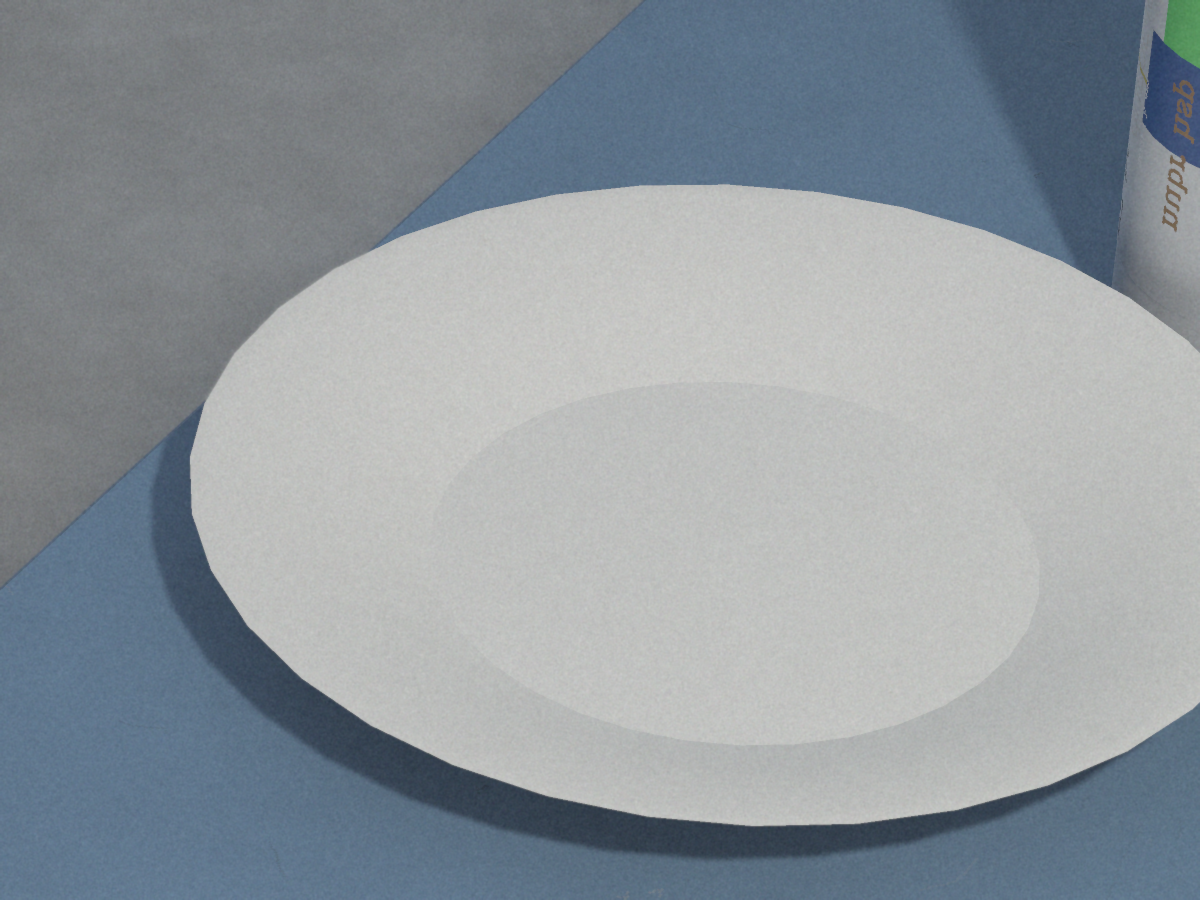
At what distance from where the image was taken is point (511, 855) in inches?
28.02

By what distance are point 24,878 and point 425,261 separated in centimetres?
14.6

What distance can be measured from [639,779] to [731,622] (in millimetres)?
55

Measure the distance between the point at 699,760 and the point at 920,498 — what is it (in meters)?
0.082

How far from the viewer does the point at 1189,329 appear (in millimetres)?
806

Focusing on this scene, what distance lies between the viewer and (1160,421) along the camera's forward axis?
78.1 centimetres

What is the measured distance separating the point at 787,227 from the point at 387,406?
0.259 ft

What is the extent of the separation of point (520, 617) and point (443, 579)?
0.048ft

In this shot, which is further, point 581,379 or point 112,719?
point 581,379

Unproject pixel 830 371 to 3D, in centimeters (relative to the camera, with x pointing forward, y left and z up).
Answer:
(80.4, -3.7, 1.3)

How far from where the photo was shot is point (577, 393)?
0.799 metres

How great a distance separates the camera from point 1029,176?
2.844ft

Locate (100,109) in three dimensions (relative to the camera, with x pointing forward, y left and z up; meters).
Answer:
(2.399, 0.238, 0.162)

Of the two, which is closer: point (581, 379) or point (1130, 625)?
point (1130, 625)

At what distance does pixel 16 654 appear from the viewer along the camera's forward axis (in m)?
0.745

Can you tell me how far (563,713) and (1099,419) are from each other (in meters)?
0.109

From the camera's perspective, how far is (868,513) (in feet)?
2.547

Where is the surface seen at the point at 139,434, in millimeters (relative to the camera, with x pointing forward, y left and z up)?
(2180, 200, 7)

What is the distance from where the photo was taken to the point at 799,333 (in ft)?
2.652

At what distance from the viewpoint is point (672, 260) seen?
815 millimetres
